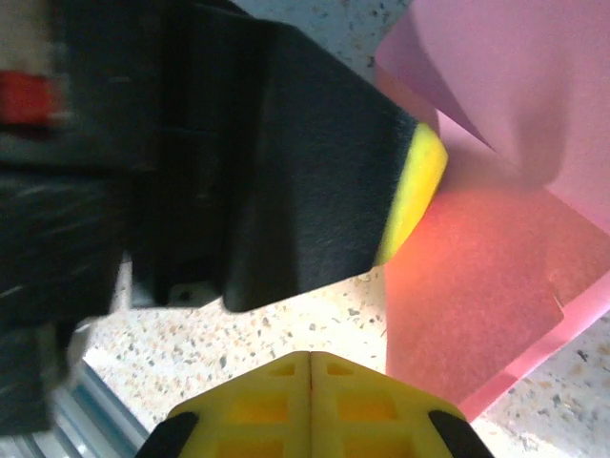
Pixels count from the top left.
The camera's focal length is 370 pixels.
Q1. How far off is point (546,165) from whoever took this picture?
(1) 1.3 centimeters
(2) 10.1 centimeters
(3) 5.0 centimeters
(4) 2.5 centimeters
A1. (2)

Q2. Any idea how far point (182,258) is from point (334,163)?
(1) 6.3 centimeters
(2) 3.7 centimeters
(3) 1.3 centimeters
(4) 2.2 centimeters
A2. (2)

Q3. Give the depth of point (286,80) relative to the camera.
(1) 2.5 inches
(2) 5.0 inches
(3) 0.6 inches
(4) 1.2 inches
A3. (1)

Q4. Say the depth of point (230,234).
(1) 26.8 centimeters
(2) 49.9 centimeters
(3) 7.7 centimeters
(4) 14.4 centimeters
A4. (3)

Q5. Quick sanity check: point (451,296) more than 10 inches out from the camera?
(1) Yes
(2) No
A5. (2)

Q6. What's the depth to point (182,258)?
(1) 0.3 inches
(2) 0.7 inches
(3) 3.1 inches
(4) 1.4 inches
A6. (3)

